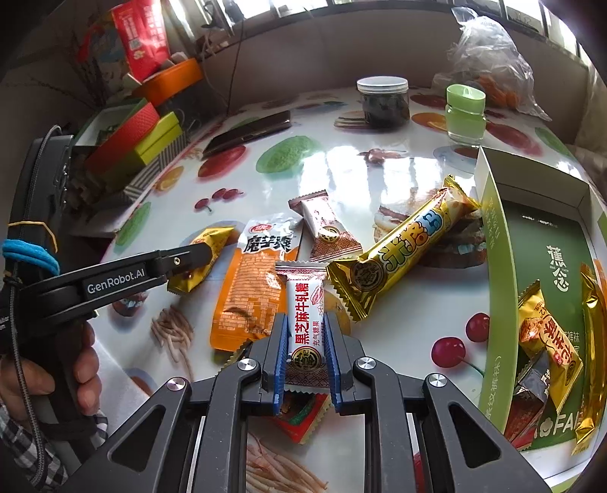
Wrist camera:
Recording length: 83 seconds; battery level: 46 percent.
**How far do you reckon the white nougat bar at (305, 314) is from the orange pouch at (250, 295)? Give it in mm.**
54 mm.

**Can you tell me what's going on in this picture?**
A hand-held black gripper is holding a small wrapped snack over a table with a food-patterned cover, with other packaged snacks, jars and an open green box around it.

**How far into the scene is the surface at (376, 351), counting from the camera? Give it in mm.**
118 mm.

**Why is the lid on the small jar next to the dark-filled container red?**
It's not red; the lid is green.

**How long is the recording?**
83 seconds

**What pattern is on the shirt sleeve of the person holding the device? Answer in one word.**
Checkered

**How far from the camera would you say the orange pouch at (250, 295) is? Give it in mm.**
153 mm.

**depth of the white nougat bar at (305, 314)
Give it in mm.**
113 mm.

